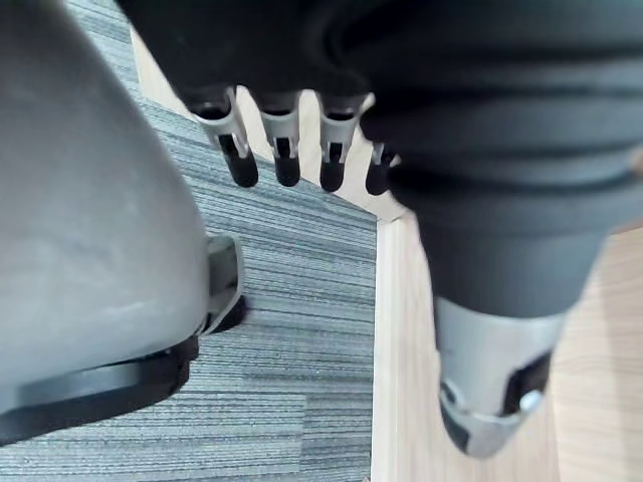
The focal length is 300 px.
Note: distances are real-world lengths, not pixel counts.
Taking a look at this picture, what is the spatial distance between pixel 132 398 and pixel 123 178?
0.07 metres

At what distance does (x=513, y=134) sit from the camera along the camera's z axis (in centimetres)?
4.0

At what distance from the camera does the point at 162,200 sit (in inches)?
3.22

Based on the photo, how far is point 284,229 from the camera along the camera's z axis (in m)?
0.50

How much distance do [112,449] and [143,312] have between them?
39.7cm

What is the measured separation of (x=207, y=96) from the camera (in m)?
0.09

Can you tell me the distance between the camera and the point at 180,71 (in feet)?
0.23

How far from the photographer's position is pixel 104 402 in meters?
0.10

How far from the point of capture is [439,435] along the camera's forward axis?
446 mm

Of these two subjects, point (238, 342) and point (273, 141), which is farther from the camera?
point (238, 342)

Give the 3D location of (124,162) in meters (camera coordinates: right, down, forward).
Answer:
(-0.049, -0.021, 0.072)

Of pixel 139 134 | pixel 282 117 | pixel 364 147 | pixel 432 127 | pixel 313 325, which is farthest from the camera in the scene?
pixel 313 325

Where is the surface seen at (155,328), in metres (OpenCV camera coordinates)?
(-0.050, 0.023, 0.088)

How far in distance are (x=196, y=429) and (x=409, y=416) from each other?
0.29m

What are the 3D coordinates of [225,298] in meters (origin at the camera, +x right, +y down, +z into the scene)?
(-0.051, 0.024, 0.149)

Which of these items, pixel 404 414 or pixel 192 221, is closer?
pixel 192 221

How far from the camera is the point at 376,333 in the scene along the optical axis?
20.30 inches

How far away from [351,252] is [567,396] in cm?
44.4

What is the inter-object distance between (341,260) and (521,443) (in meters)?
0.42

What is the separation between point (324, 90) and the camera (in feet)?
0.22

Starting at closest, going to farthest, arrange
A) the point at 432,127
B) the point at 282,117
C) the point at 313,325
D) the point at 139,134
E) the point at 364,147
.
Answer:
the point at 432,127 < the point at 139,134 < the point at 282,117 < the point at 364,147 < the point at 313,325

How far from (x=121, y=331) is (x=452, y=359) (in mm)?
82
